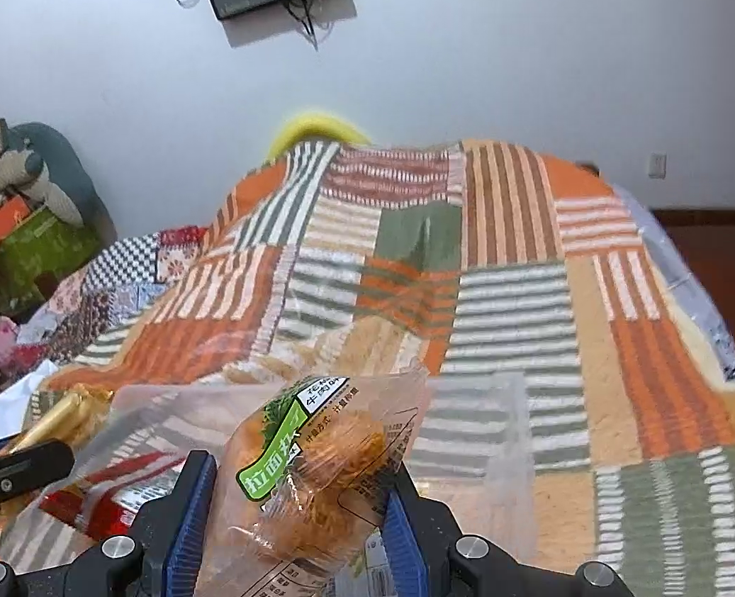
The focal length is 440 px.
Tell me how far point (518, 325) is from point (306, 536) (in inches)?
13.82

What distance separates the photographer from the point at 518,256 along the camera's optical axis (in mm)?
483

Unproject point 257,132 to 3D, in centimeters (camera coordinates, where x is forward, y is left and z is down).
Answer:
(139.4, 35.2, -57.7)

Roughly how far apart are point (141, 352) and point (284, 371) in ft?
0.679

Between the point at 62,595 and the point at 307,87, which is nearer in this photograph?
the point at 62,595

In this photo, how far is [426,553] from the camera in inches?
2.89

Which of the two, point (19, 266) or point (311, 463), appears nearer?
point (311, 463)

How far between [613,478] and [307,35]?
4.560 feet

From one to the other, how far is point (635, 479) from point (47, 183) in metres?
1.779

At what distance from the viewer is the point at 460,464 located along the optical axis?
238 mm

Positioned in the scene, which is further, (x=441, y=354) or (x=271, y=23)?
(x=271, y=23)

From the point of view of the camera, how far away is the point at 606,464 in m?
0.219

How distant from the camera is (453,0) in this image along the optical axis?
111.3 centimetres

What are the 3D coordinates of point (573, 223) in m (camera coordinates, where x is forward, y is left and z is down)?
(0.484, -0.250, -0.095)

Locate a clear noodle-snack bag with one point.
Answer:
[318,476]

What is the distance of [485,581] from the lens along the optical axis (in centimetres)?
6.5

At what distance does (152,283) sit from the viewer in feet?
2.966

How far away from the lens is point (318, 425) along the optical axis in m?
0.100
